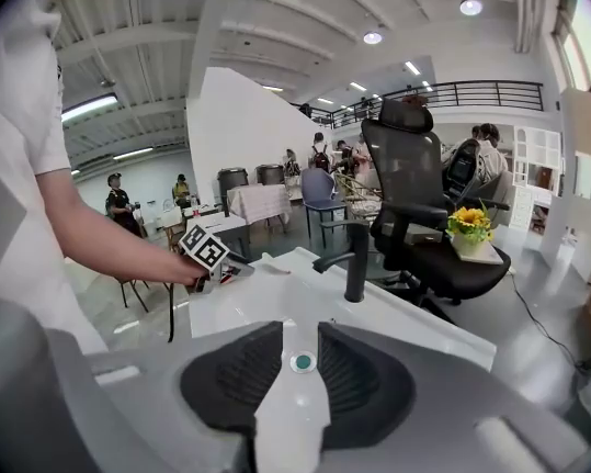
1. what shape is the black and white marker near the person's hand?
square
2. Calculate the distance from the point at 374,255 to the point at pixel 302,362.
Approx. 1.46 m.
3. Looking at this photo, what's the depth of the point at 272,164?
Approx. 3.87 m.
4. What's the range from the camera to the point at pixel 302,362?
Approx. 0.23 m.
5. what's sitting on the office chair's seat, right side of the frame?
a small pot of yellow flowers
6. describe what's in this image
A gripper camera view over a white table in a large white-walled room, with a person's arm reaching in on the left, a black mesh office chair on the right, and several people in the background.
